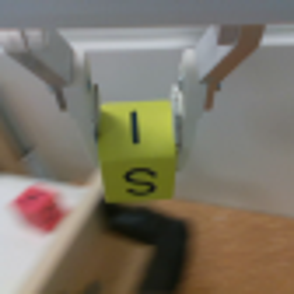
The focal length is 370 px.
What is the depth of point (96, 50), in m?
0.37
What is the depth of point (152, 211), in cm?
28.7
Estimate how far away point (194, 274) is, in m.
0.39
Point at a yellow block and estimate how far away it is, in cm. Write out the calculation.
Pixel: (138, 152)
Edge pixels: (99, 152), (173, 152)
Size in the image = 173 - 99 = 74 px
Physical size ~ 3.7 cm
Depth = focal length * physical size / size in the image = 370 * 3.7 / 74 = 18.5 cm
